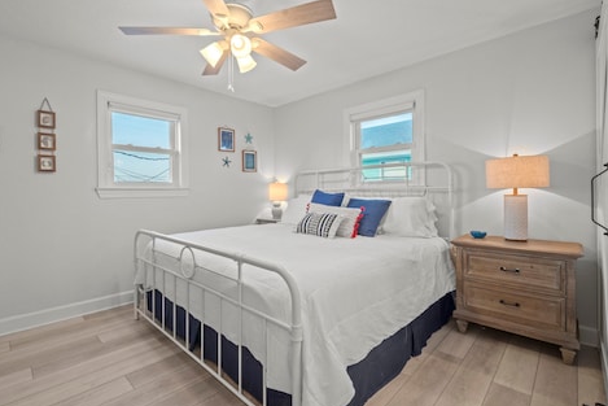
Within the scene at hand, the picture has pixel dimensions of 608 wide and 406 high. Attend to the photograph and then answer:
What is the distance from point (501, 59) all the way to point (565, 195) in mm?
1197

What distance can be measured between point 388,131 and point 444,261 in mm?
1529

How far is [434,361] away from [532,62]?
7.76 feet

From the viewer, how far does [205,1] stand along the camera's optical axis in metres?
1.58

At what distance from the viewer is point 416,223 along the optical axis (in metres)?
2.80

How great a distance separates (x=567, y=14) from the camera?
7.93 feet

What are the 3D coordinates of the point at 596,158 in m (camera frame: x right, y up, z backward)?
(2.01, 0.31, -2.34)

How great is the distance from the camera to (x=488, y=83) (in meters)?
2.77

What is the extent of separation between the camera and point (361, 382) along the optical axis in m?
1.64

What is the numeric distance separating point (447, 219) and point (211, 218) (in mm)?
2573

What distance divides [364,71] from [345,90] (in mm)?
408

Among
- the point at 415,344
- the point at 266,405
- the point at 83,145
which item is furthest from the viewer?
the point at 83,145

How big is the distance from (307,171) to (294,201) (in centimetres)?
59

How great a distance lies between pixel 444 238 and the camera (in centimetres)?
301

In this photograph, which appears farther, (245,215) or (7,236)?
(245,215)

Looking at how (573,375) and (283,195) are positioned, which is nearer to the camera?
(573,375)

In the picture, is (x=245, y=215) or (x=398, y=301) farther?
(x=245, y=215)

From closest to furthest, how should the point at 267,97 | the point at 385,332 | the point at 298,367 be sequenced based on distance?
1. the point at 298,367
2. the point at 385,332
3. the point at 267,97

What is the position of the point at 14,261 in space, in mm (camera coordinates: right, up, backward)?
(-2362, -475, -2342)

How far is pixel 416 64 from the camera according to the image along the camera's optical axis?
315 centimetres

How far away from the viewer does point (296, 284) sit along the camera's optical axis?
1223mm

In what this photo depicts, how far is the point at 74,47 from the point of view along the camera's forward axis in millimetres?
2505

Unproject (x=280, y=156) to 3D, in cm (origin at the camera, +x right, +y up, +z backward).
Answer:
(-36, 68, -445)
